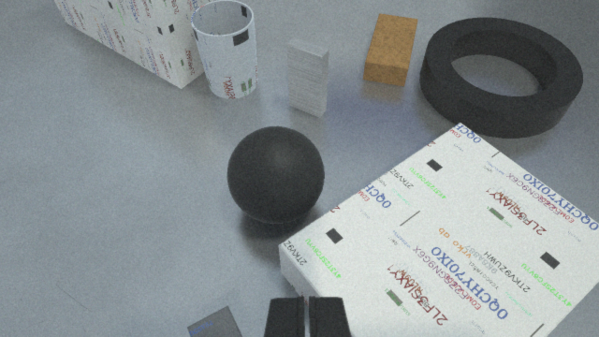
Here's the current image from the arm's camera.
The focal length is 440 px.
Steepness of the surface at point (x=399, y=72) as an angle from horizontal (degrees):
89
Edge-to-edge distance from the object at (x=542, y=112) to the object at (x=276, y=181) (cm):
11.1
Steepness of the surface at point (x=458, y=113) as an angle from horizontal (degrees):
90
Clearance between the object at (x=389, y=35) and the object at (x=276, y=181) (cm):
10.3
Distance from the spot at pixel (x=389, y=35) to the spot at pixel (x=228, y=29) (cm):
12.8
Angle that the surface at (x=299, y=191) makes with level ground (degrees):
63
